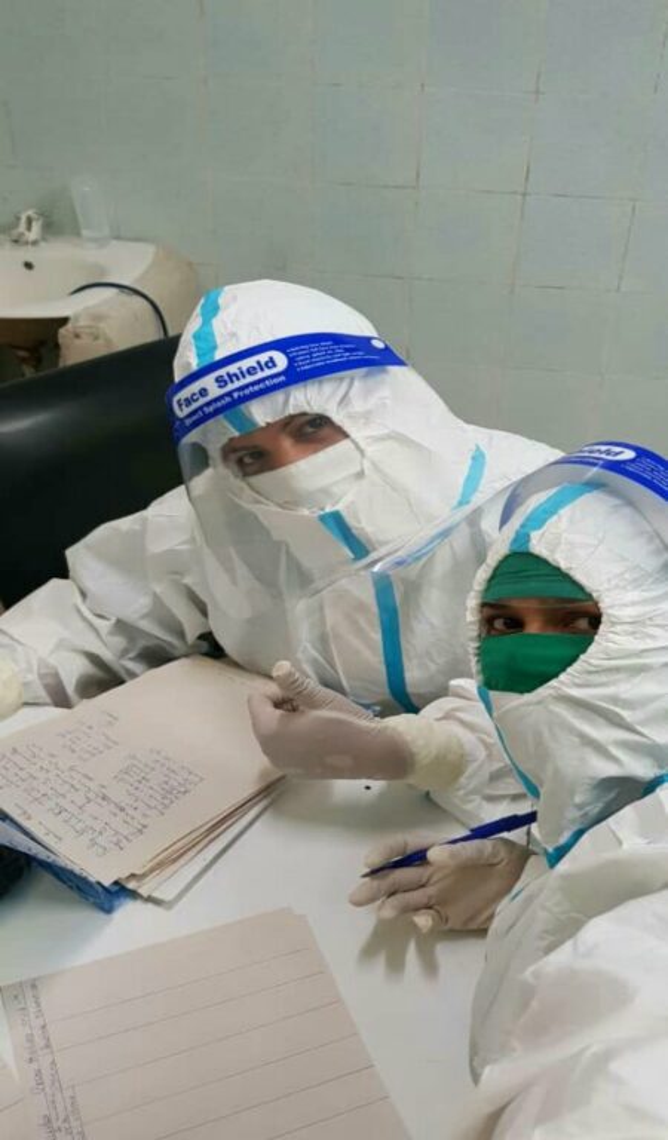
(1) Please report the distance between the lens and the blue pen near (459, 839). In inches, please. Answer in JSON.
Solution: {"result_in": 35.2}
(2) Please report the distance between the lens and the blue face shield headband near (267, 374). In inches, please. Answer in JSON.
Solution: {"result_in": 41.2}
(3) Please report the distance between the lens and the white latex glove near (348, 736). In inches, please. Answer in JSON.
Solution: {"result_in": 37.9}
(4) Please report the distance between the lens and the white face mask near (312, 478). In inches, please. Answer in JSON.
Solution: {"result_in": 42.2}
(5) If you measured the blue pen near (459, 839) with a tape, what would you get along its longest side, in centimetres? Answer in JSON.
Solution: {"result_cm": 14.1}
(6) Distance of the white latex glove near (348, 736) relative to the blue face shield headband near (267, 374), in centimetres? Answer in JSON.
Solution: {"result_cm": 33.4}
